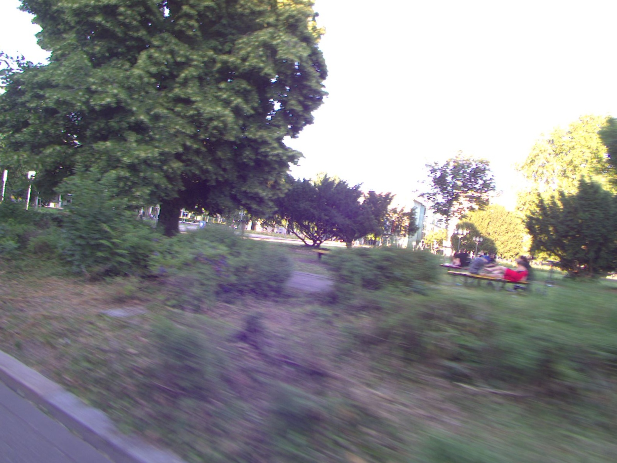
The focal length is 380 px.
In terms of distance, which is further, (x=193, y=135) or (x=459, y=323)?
(x=193, y=135)

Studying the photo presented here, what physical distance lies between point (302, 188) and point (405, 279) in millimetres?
19094

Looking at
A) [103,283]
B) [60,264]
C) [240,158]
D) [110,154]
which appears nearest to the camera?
[103,283]

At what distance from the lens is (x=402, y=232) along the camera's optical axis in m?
26.6

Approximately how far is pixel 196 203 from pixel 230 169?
267 centimetres

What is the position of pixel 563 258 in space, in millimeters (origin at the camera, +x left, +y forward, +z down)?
(-15789, 23242, 1628)

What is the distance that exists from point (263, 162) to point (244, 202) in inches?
60.3

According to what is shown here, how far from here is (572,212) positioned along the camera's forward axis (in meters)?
20.3

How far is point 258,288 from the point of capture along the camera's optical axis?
6529 millimetres

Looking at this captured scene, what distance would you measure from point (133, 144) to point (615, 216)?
21.7 m

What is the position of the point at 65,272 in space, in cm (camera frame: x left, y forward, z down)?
(464, 732, 75)

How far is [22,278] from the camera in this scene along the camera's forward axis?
255 inches

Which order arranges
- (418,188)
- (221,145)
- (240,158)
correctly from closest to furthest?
(221,145)
(240,158)
(418,188)

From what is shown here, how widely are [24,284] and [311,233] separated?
74.8ft

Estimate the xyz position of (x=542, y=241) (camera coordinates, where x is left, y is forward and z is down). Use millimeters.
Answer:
(-14065, 22614, 603)

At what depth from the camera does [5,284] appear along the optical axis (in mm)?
6093

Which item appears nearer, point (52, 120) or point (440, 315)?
point (440, 315)

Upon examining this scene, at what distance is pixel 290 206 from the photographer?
24528 mm

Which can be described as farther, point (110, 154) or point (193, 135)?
point (193, 135)

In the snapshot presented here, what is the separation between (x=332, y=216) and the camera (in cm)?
2408

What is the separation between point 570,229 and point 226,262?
70.0 feet

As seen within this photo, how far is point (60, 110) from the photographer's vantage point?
9460 millimetres

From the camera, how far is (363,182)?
1076 inches
